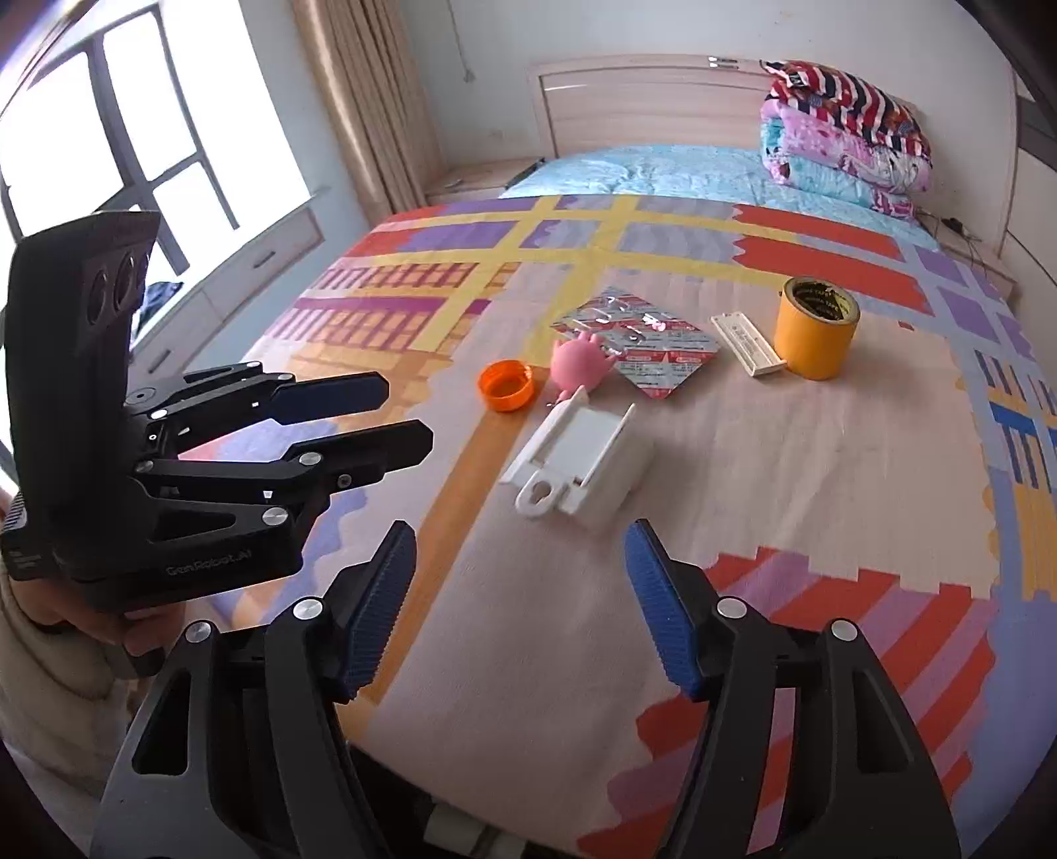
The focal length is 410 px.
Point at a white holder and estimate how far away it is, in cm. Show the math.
Position in the image: (585, 457)
Edges: (536, 430), (626, 495)
Size in pixels = √((626 − 536)² + (495 − 430)²) = 111 px
True size ≈ 4.8 cm
Distance from the camera = focal length × true size ÷ size in pixels = 410 × 4.8 ÷ 111 = 17.7 cm
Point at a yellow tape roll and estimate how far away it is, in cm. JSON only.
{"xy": [805, 317], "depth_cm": 16.5}
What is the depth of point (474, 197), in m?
1.58
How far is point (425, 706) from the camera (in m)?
0.14
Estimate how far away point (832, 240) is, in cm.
26.4
